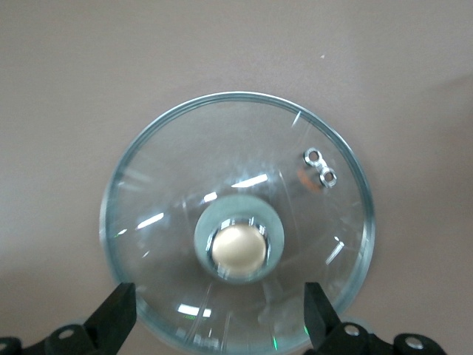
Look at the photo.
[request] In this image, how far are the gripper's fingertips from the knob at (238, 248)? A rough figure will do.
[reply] 44 millimetres
